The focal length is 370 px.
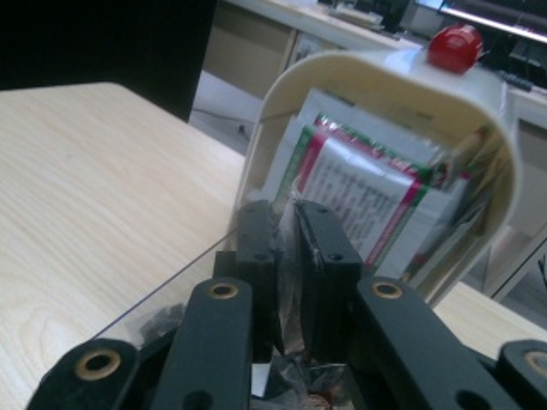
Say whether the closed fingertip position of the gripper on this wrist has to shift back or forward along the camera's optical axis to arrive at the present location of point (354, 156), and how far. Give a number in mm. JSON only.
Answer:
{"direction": "forward", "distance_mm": 61}

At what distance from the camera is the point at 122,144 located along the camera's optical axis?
0.455 metres

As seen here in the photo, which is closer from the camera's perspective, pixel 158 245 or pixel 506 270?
pixel 158 245

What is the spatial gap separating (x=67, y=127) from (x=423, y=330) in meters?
0.495

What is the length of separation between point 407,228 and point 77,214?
291 mm

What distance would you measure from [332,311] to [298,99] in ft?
0.471

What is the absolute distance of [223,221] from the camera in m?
0.391

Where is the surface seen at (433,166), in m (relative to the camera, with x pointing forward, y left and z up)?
(0.178, -0.074, 0.018)

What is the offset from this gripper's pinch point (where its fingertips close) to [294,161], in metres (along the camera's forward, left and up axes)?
(0.076, -0.010, 0.028)

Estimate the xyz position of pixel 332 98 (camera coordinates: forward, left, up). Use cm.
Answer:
(19.5, -3.0, 5.5)

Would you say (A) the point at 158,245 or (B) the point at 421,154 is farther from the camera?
(A) the point at 158,245

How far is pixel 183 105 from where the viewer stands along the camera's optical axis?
4.531 ft

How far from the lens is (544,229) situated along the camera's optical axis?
4.524 ft

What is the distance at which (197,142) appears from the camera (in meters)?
0.517

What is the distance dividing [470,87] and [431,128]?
0.084ft

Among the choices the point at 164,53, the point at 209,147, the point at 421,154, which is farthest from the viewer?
the point at 164,53

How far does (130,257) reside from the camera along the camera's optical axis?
0.312m

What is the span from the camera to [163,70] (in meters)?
1.240

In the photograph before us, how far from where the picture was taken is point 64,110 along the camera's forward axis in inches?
19.00

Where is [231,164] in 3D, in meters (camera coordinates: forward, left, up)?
(0.495, 0.057, 0.054)

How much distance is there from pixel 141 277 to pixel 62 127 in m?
0.265

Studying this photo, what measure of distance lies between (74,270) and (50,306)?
1.44 inches

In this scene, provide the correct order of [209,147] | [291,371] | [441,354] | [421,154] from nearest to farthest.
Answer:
[441,354], [421,154], [291,371], [209,147]

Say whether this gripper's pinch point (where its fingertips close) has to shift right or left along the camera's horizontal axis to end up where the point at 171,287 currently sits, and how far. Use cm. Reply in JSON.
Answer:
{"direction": "left", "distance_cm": 5.9}

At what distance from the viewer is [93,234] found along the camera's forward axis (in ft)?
1.045

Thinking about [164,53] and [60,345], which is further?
[164,53]

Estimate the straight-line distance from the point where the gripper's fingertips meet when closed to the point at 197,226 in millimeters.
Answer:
271
